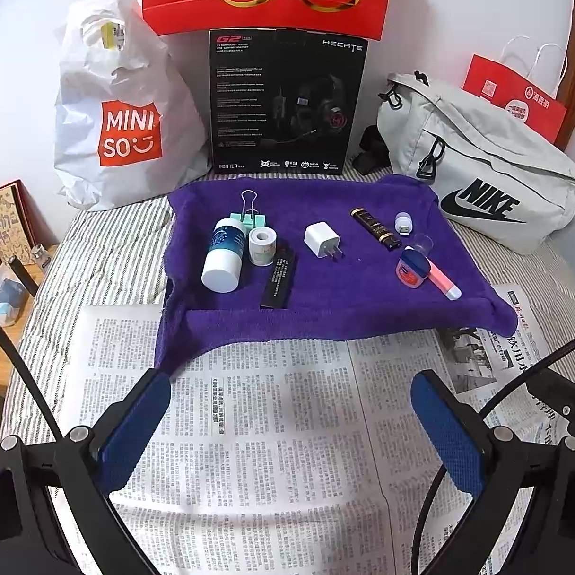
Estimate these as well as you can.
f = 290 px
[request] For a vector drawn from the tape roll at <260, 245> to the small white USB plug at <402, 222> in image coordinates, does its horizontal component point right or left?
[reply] Right.
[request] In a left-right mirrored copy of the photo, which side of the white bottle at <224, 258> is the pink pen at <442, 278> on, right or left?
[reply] Left.
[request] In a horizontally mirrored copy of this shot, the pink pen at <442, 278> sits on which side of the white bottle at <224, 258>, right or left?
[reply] Left.
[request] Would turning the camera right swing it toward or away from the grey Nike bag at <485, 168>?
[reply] Toward.
